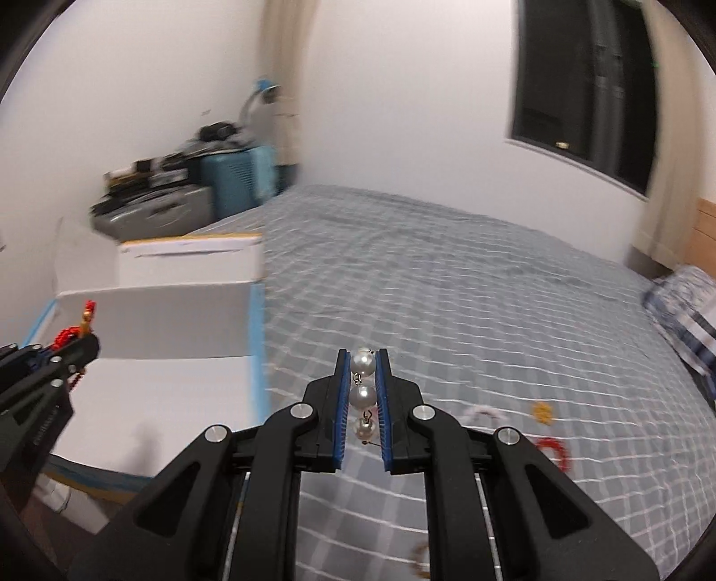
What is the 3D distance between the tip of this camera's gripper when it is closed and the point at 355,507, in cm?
18.8

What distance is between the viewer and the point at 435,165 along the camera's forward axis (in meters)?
1.071

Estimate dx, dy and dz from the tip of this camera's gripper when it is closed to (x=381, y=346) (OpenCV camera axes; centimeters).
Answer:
(2.3, 4.9, 29.2)

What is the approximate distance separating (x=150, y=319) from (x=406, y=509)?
376mm

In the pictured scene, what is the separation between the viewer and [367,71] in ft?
3.129

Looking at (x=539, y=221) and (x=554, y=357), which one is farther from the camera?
(x=539, y=221)

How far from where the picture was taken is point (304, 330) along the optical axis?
43.6cm

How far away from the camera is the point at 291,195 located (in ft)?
3.605

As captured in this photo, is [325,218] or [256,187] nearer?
[325,218]

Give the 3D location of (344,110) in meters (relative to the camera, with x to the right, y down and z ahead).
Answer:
(-0.099, -0.830, 1.069)

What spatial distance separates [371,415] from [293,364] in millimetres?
274

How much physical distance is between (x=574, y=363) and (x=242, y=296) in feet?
1.959

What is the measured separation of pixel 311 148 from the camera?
3.939 ft

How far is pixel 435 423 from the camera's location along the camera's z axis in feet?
0.238

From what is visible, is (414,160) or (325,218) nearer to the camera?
(325,218)

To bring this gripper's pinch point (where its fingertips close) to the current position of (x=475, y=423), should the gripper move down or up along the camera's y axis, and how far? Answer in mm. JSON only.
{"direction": "down", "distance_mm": 131}

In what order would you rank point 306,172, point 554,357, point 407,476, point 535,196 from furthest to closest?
point 306,172 → point 535,196 → point 554,357 → point 407,476

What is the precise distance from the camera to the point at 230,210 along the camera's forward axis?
3.198 ft

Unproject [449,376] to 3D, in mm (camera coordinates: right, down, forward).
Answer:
(121, 124, 377)

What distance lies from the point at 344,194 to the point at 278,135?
1.407ft

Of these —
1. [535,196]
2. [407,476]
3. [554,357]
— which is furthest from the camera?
[535,196]

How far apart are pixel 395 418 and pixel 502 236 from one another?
1.034 meters

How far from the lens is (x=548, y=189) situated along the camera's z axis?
0.943 meters

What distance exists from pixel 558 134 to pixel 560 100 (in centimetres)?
17.6

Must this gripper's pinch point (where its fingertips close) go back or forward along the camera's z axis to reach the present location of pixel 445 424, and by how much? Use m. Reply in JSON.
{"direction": "back", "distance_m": 0.058}

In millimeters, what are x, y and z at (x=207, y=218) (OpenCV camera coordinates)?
(-596, -273, 888)

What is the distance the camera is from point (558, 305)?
645 mm
